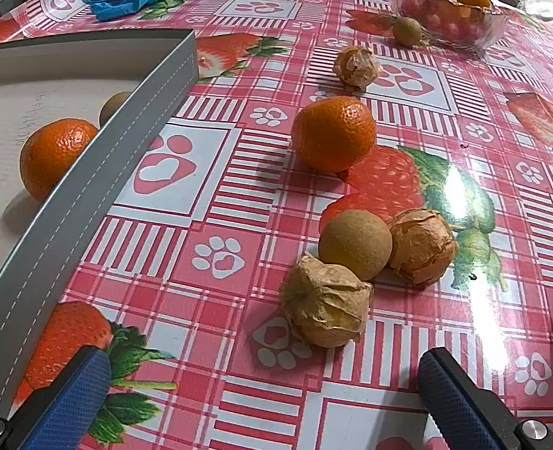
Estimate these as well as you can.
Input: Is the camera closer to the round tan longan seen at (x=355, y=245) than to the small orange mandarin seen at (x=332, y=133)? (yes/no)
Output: yes
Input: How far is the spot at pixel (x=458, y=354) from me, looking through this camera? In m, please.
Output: Maybe 0.115 m.
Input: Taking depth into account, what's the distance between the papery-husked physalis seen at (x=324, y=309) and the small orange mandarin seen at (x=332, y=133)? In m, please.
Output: roughly 0.076 m
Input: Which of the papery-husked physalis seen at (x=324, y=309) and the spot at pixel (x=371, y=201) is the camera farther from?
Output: The spot at pixel (x=371, y=201) is further away.
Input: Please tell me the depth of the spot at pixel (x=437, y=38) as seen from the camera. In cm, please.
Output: The camera is 29.0 cm from the spot at pixel (x=437, y=38).
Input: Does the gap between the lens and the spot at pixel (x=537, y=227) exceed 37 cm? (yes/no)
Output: no
